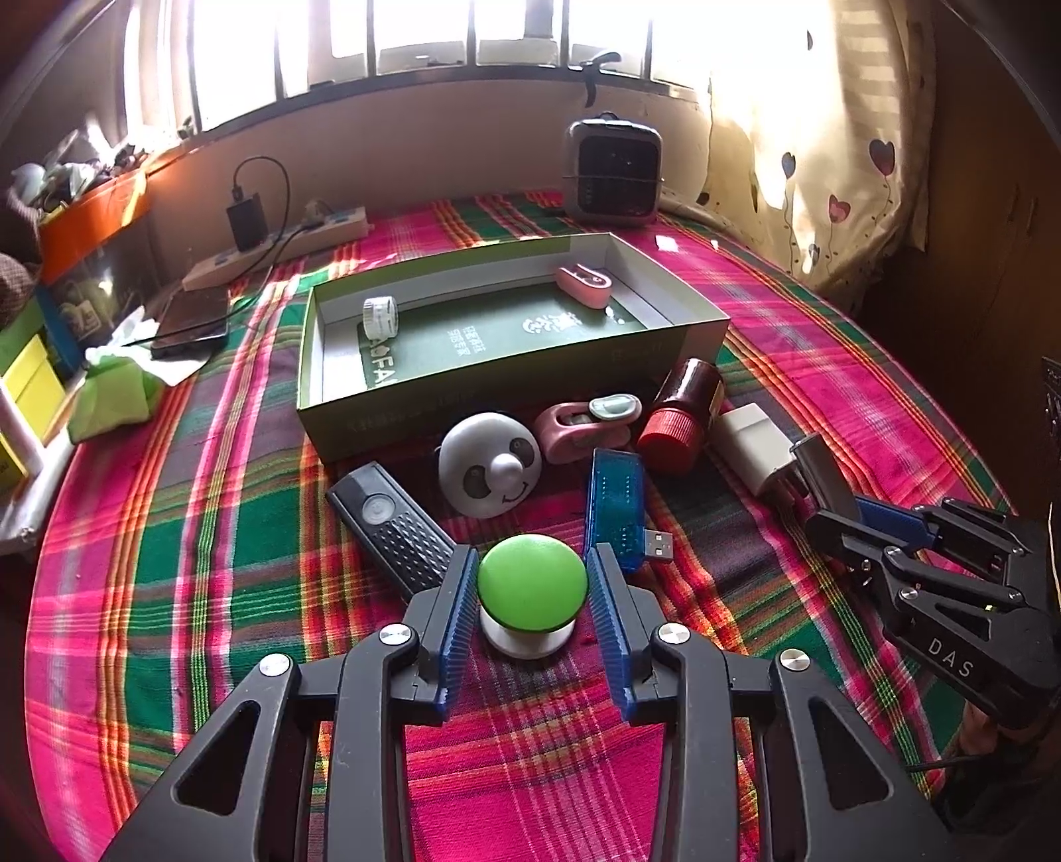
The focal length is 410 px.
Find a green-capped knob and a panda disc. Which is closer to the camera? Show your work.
Green-capped knob: at (532, 584), depth ≈ 11.7 cm
Panda disc: at (489, 465), depth ≈ 15.9 cm
Compare the depths: 11.7 < 15.9
Answer: green-capped knob
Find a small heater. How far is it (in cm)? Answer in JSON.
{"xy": [614, 173], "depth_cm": 38.2}
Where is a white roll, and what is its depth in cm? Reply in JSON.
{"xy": [380, 317], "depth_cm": 23.8}
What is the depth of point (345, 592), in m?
0.142
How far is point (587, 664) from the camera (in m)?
0.128
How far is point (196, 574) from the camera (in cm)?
14.0
